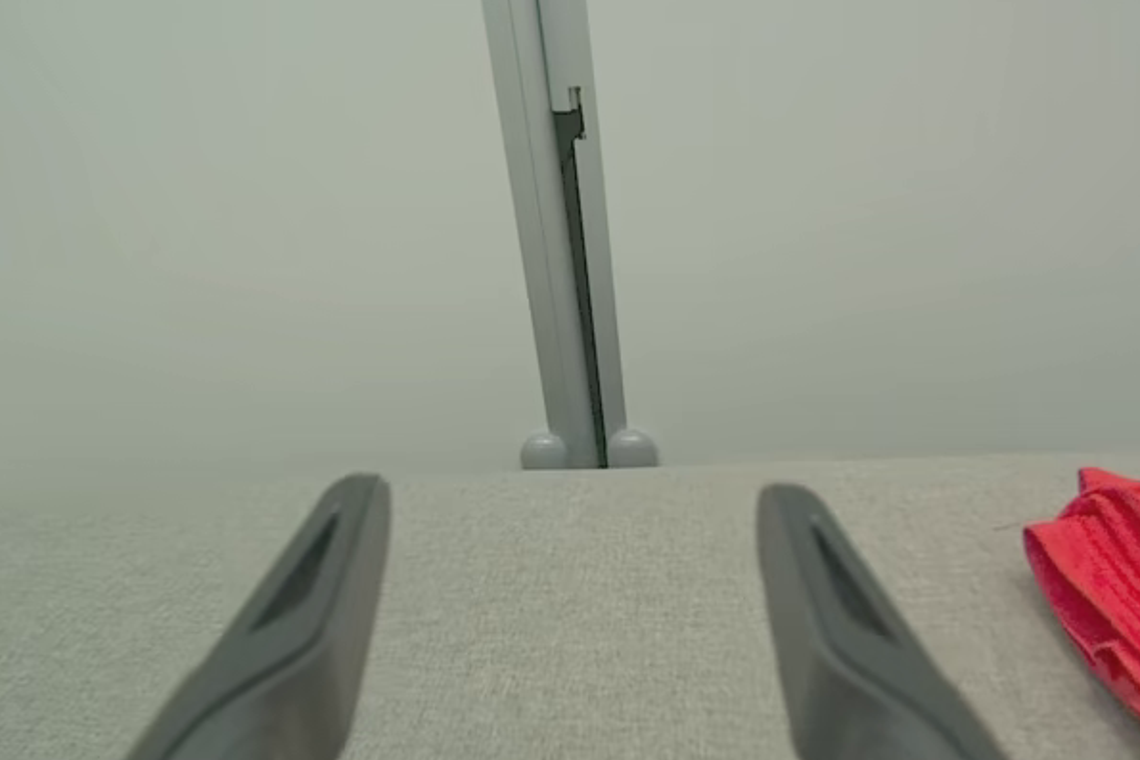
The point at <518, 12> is eight inches above the tabletop.
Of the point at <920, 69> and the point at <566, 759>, the point at <920, 69> is higher.
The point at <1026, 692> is zero inches above the tabletop.
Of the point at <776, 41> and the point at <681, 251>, the point at <681, 251> is lower.
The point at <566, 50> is six inches above the tabletop.
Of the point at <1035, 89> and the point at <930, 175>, the point at <1035, 89> is higher.
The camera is eight inches above the tabletop.
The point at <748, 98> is five inches above the tabletop.
